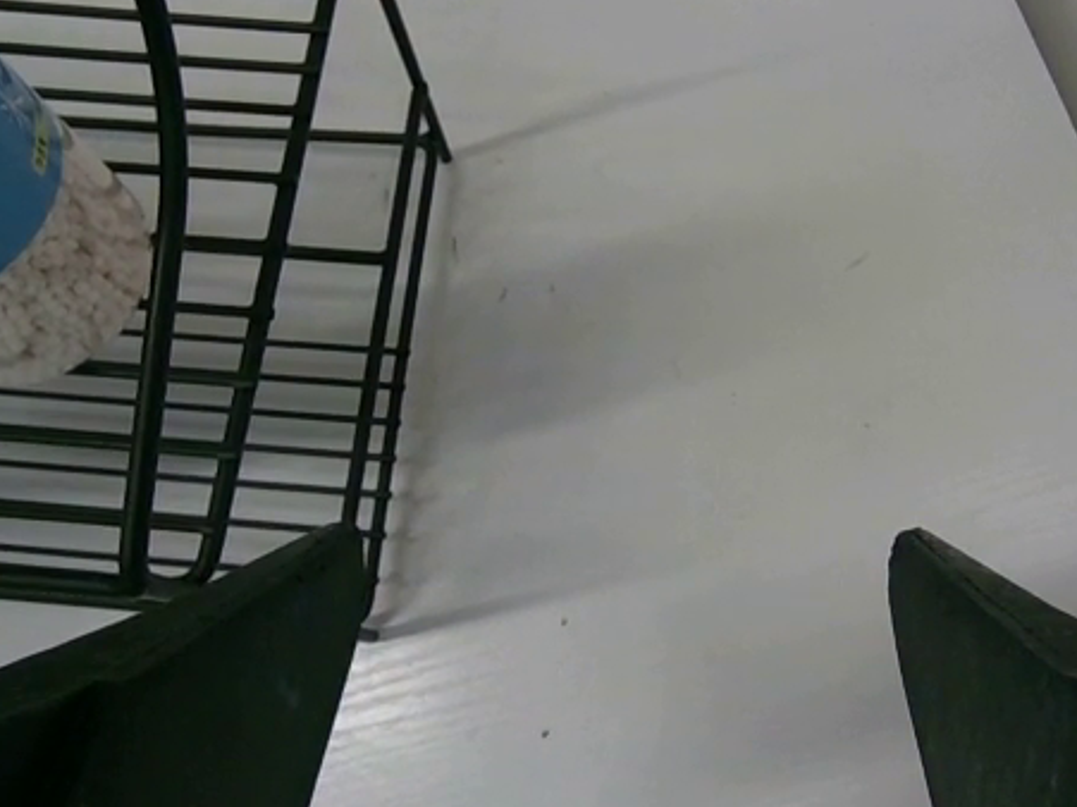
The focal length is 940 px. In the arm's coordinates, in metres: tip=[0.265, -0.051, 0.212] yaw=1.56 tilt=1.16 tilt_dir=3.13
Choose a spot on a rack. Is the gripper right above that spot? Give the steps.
Rack: pixel (273, 440)
Spot straight below the gripper: (646, 635)
Error right in the image ≈ -0.142 m
Error up in the image ≈ 0.071 m
Image right, in the arm's axes = (cos(yaw), sin(yaw)) = (cos(1.56), sin(1.56)) = (0.011, 1.000)
Image up, in the arm's axes = (-sin(yaw), cos(yaw)) = (-1.000, 0.011)
Move = error right × image right + error up × image up = -0.142 × (0.011, 1.000) + 0.071 × (-1.000, 0.011) = (-0.073, -0.141) m
New position = tip + move = (0.265, -0.051) + (-0.073, -0.141) = (0.192, -0.192) m
Length of the move = √((-0.073)² + (-0.141)²) = 0.159 m
Lined up (within 0.02 m)? 0.159 ≥ 0.02, so no
